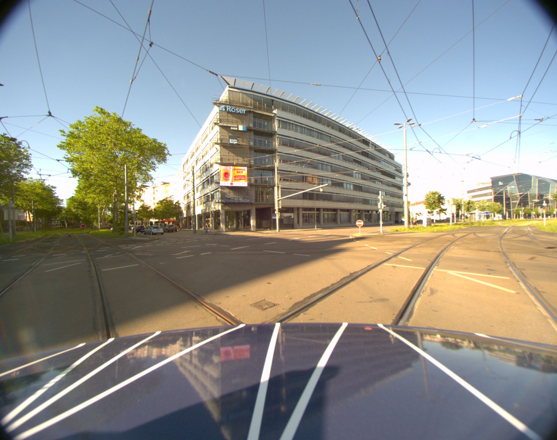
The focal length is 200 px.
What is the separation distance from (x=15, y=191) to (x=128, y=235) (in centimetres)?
1874

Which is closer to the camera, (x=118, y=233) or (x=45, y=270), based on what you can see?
(x=45, y=270)

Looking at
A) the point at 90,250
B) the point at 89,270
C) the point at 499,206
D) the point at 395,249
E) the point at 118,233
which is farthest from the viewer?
the point at 499,206

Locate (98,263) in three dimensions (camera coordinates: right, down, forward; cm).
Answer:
(-809, 197, 888)

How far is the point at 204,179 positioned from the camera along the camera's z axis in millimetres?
42985

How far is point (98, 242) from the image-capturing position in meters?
19.6

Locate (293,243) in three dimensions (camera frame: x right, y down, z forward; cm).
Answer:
(117, 181, 1525)

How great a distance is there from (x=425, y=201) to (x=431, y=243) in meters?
23.4

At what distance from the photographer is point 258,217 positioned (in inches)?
1643

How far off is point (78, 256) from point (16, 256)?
4.18 m

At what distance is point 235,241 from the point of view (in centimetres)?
1723

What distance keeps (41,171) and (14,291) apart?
15.0 m

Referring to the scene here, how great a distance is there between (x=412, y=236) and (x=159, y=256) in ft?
70.6

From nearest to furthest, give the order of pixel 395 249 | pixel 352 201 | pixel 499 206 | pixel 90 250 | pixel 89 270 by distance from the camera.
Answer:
pixel 89 270 → pixel 395 249 → pixel 90 250 → pixel 352 201 → pixel 499 206

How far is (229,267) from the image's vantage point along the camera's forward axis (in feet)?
24.8

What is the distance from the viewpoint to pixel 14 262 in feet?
31.7

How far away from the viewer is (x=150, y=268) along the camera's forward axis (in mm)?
7748

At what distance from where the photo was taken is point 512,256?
28.5ft

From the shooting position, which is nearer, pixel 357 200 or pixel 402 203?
pixel 357 200

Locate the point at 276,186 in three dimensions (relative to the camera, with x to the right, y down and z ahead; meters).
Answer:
(-0.30, -5.55, 33.38)

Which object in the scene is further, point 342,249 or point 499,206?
point 499,206

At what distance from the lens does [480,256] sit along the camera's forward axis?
8.96m

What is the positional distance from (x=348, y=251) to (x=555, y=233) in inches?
983
